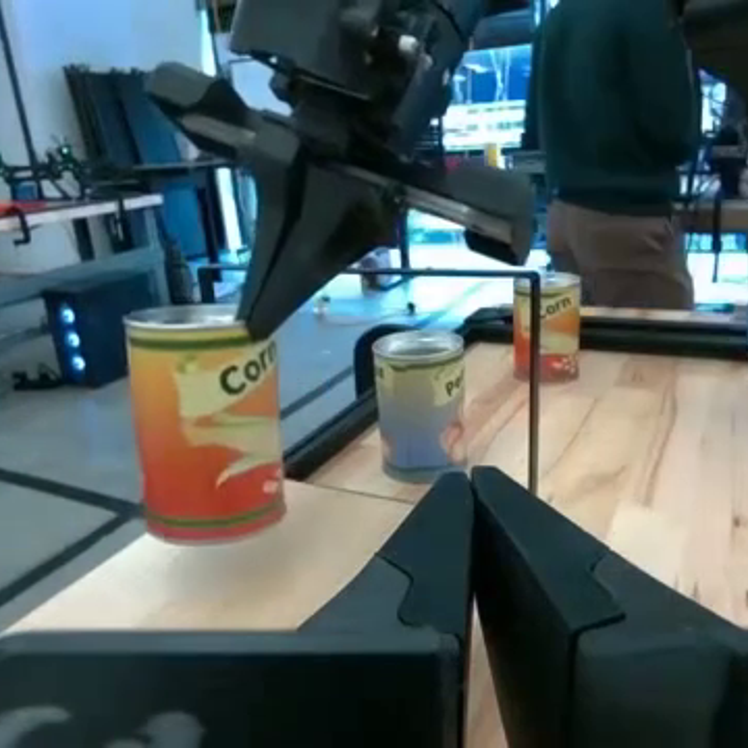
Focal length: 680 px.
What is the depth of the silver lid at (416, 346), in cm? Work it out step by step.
Real size ≈ 6.4 cm
Edges: (375, 346), (462, 346)
Apparent size = 462 - 375 = 87 px
Depth = focal length · real size / apparent size = 680 · 6.4 / 87 = 50.0 cm
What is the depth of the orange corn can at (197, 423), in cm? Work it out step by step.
Real size ≈ 6.4 cm
Edges: (136, 429), (279, 416)
Apparent size = √((279 - 136)² + (429 - 416)²) = 144 px
Depth = focal length · real size / apparent size = 680 · 6.4 / 144 = 30.2 cm
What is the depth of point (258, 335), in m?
0.292
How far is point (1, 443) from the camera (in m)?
2.603
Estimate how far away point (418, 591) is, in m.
0.065
